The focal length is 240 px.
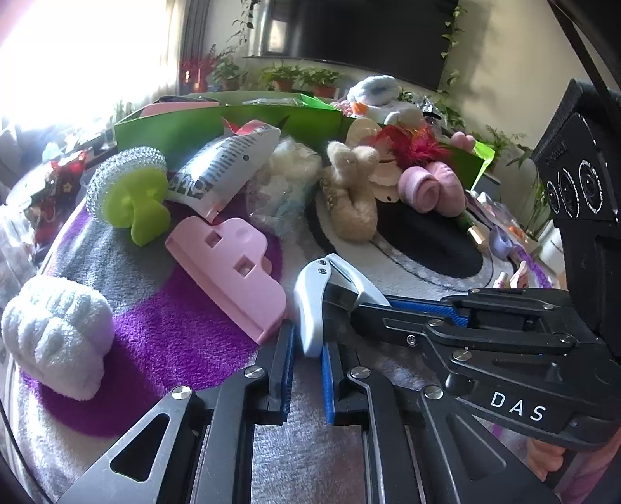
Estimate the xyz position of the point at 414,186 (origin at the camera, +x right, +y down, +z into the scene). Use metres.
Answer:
(0.108, -0.081, 0.220)

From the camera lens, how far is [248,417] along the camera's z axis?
60 mm

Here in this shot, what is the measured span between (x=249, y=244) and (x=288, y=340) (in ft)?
0.200

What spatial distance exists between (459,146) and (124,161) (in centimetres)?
42.1

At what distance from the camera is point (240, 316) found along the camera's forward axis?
0.377ft

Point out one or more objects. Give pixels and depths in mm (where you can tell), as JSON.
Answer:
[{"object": "pink clip", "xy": [229, 275], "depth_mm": 125}, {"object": "beige plush", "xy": [351, 193], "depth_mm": 198}, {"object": "white fluffy paw", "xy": [54, 337]}, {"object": "white plush duck", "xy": [380, 101], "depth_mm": 290}, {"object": "green-handled scrubber", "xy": [131, 193], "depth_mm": 126}]

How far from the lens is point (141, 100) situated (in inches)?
59.21

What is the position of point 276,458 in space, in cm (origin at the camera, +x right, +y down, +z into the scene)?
(-1.4, 8.2, 7.7)

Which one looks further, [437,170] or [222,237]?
[437,170]

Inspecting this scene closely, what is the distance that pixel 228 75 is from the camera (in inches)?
58.32

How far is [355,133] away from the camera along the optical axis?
245 mm

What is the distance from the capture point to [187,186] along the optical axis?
0.153 metres

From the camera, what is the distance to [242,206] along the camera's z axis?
16.0cm

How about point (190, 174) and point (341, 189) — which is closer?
point (190, 174)

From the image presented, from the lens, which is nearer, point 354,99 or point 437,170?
point 437,170

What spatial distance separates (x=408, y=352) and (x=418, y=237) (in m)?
0.122

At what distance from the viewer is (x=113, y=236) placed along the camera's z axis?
0.146 metres

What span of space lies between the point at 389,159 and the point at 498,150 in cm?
146.2
